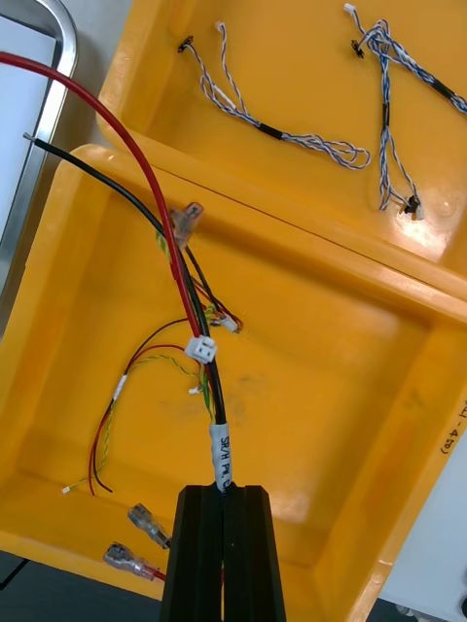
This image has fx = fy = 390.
Looking at this photo, what's the depth of pixel 130,588?
(A) 15.2 centimeters
(B) 29.7 centimeters
(C) 57.9 centimeters
Answer: (B) 29.7 centimeters
How far from the camera would you say pixel 446,223 is?
(A) 135.1 centimeters
(B) 66.4 centimeters
(C) 16.1 centimeters
(D) 32.7 centimeters
Answer: (D) 32.7 centimeters
For this image, determine the depth of pixel 410,590.
(A) 84.7 centimeters
(B) 184.7 centimeters
(C) 38.8 centimeters
Answer: (C) 38.8 centimeters
Say whether pixel 230,305 is located less than 60 centimeters from the camera that shot this.
(A) Yes
(B) No
Answer: (A) Yes
Give me the range from the camera to pixel 369,555.
(A) 17.0 centimeters
(B) 57.2 centimeters
(C) 31.2 centimeters
(D) 9.3 centimeters
Answer: (C) 31.2 centimeters
I'd like the distance from the camera to pixel 302,431.
(A) 325.9 centimeters
(B) 155.1 centimeters
(C) 73.8 centimeters
(D) 35.1 centimeters
Answer: (D) 35.1 centimeters
What distance separates pixel 103,299 from the camera?
(A) 55.3 centimeters
(B) 19.2 centimeters
(C) 11.3 centimeters
(D) 32.6 centimeters
Answer: (D) 32.6 centimeters
